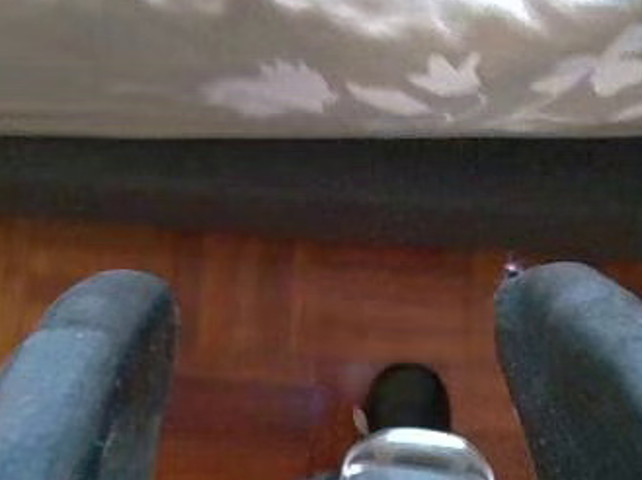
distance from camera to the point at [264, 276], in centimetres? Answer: about 69.4 cm
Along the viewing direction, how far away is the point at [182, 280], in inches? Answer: about 27.6 in
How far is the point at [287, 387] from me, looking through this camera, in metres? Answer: about 0.694 m
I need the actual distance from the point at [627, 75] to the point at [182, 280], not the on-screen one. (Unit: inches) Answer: about 18.8 in
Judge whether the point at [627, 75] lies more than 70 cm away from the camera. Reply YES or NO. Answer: NO
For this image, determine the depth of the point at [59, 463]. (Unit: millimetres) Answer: about 58 mm
